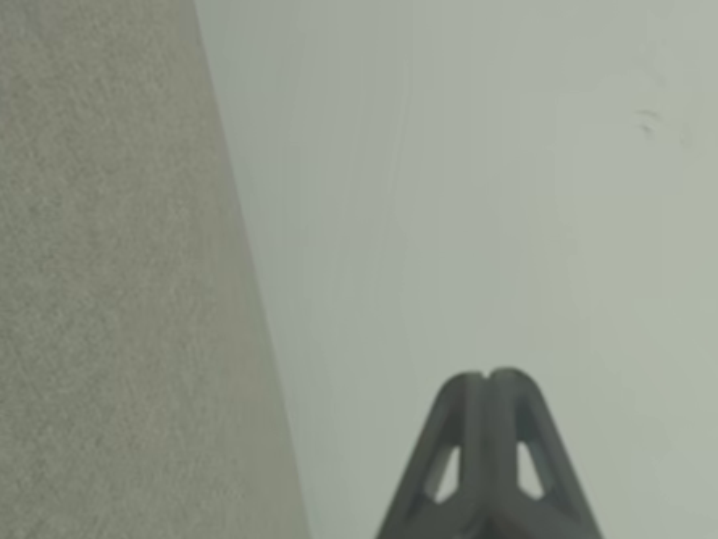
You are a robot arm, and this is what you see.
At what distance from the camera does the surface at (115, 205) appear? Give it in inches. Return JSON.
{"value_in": 11.2}
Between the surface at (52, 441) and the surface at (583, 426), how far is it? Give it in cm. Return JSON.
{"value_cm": 53.9}
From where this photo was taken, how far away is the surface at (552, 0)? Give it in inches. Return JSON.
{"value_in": 20.9}
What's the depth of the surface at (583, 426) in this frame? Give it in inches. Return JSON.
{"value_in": 27.2}
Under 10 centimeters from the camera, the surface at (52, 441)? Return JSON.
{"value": false}
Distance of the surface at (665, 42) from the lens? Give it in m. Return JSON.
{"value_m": 0.528}
